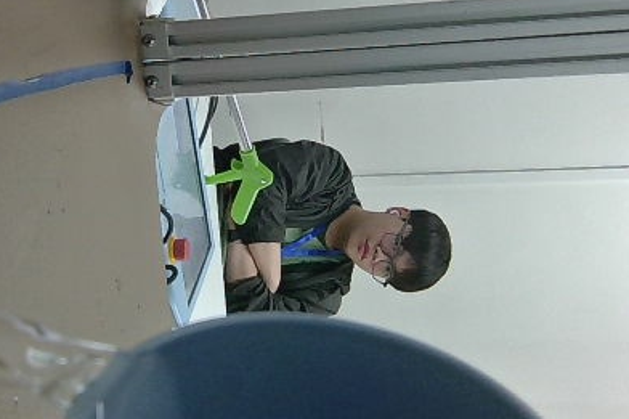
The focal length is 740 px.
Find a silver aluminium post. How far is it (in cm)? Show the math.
Location: (432, 40)
Edges: (437, 2), (442, 81)
Apparent span = sqrt((442 - 437)^2 + (81 - 2)^2) = 79 px
Real span ≈ 5.8 cm
Distance = focal length * real span / apparent span = 740 * 5.8 / 79 = 54.3 cm
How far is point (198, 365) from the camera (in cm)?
18.9
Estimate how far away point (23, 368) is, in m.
0.377
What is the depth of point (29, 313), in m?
0.398
